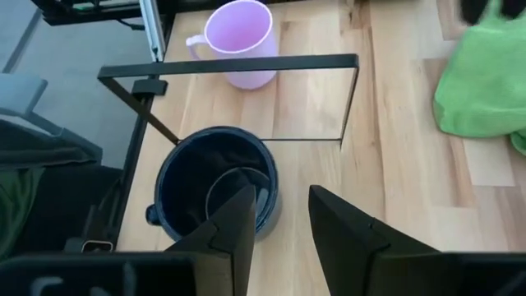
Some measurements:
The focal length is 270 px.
Q1. How far must the end effector move forward until its tips are level with the black mug at (219, 181), in centimeters? Reply in plain English.
A1. Looks like 15.5 cm.

Q2. Before grasping the black mug at (219, 181), does the gripper need to go left? (yes/no)
A2. yes

